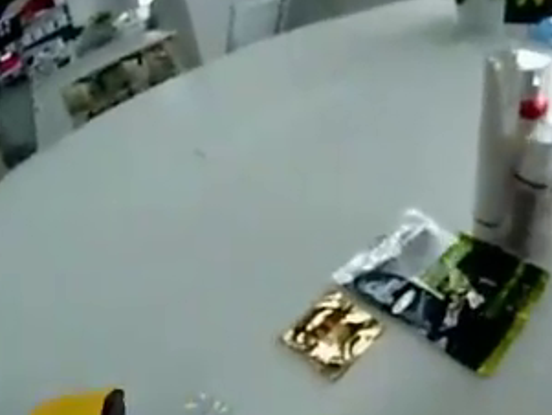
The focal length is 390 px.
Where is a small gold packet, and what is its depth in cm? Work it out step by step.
Location: (334, 333)
Edges: (308, 359), (358, 307)
Size in pixels = sqrt((358 - 308)**2 + (359 - 307)**2) = 72 px
True size ~ 6.0 cm
Depth = focal length * true size / size in pixels = 390 * 6.0 / 72 = 32.5 cm
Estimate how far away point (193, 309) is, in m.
0.34
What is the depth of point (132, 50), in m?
1.99
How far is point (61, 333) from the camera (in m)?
0.34
